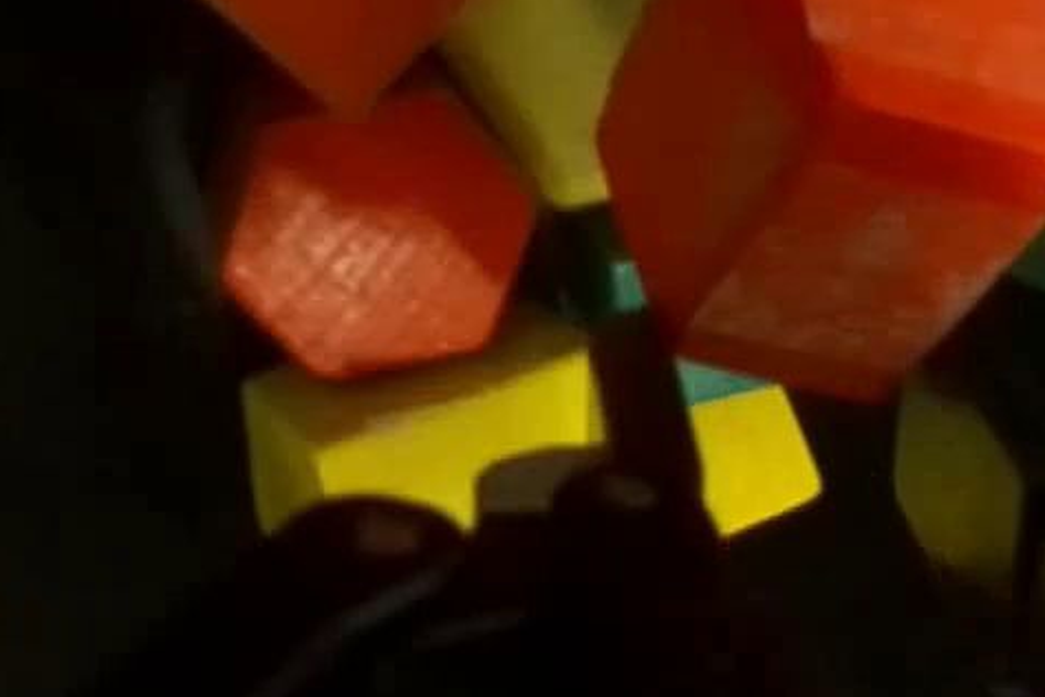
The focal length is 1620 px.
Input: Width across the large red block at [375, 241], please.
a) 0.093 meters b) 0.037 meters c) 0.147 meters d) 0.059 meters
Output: b) 0.037 meters
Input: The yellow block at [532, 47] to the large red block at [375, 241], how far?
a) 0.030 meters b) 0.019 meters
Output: a) 0.030 meters
